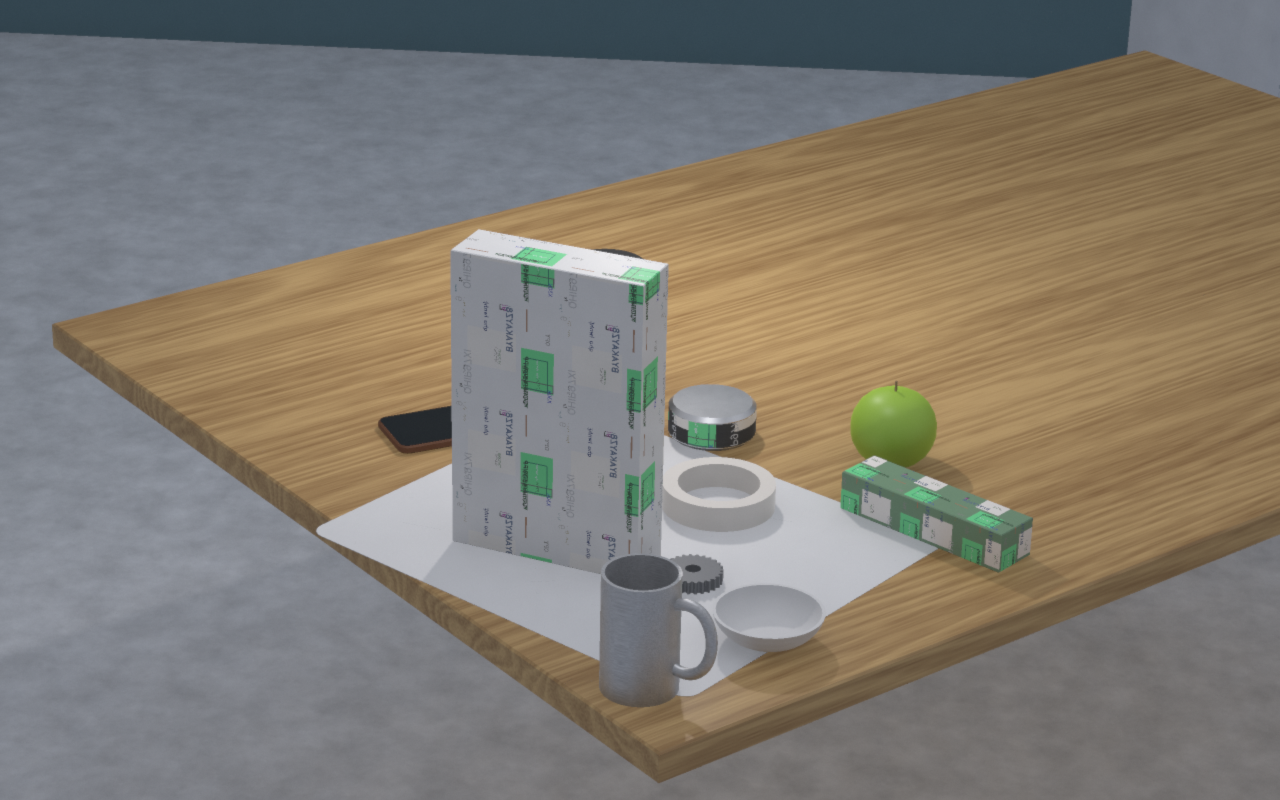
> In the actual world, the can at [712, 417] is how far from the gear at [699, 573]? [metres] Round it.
About 0.3 meters.
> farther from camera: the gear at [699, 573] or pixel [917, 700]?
Pixel [917, 700].
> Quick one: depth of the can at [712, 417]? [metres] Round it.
About 2.7 meters.
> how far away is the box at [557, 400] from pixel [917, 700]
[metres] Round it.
About 1.2 meters.
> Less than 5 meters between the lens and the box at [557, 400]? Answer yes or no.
Yes.
